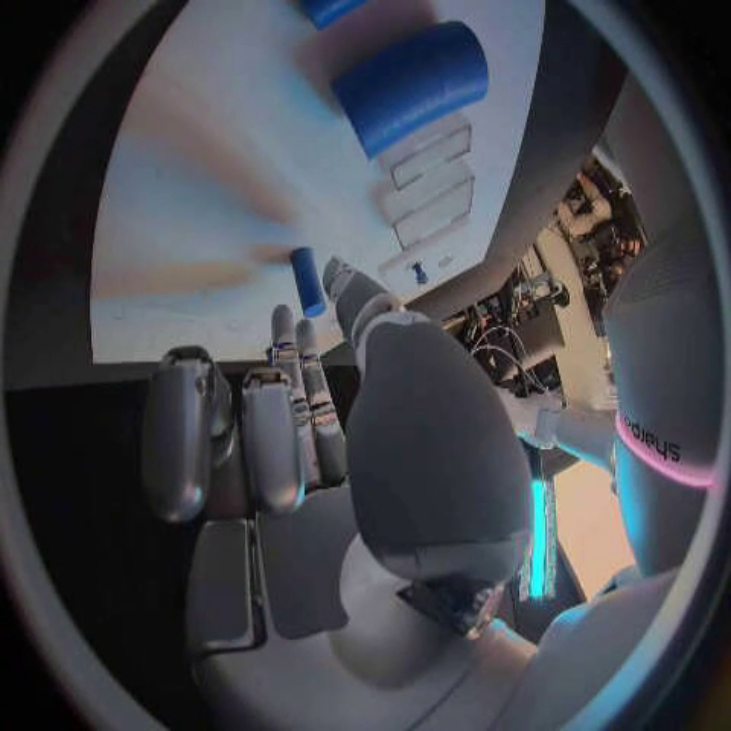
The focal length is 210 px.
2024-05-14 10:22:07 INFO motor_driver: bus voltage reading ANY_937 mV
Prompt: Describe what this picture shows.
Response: A grey robot hand reaches towards a white table with blue cylinders on it, with cluttered equipment in the background.

Prompt: In the actual world, the short blue peg at pixel column 305, row 280 is how far from the spot at column 245, row 343 in millimetres? Tell me briefly.
Response: About 154 millimetres, straight-line.

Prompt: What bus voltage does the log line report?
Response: The log line reports a bus voltage of ANY_937 mV.

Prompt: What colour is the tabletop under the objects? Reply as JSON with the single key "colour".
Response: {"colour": "white"}

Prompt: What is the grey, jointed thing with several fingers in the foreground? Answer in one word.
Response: Hand

Prompt: I'm trying to figure out if the spot at column 422, row 215 or the spot at column 245, row 343 is closer to the camera. Which? Answer in a sentence.
Response: The spot at column 422, row 215 is the nearer one.

